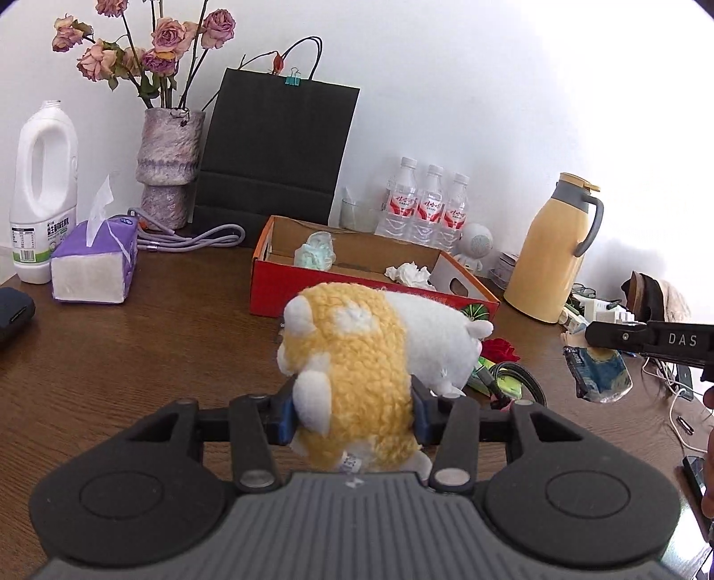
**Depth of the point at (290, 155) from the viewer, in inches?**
21.2 in

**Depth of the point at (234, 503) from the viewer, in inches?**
2.0 in

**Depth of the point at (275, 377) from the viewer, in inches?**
11.8 in

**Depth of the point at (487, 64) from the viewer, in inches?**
23.0 in

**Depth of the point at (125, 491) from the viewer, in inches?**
1.8 in

